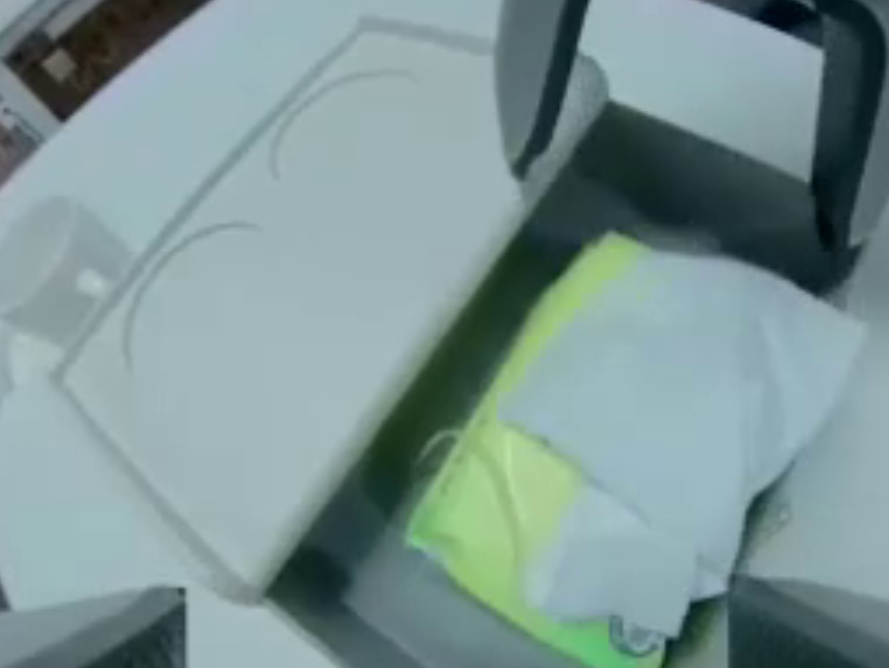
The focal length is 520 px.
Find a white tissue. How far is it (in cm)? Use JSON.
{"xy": [712, 428], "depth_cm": 13.5}
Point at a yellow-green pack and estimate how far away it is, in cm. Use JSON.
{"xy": [516, 512], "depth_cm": 14.9}
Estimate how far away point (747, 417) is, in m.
0.134
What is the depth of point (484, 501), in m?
0.154
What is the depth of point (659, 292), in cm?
16.3
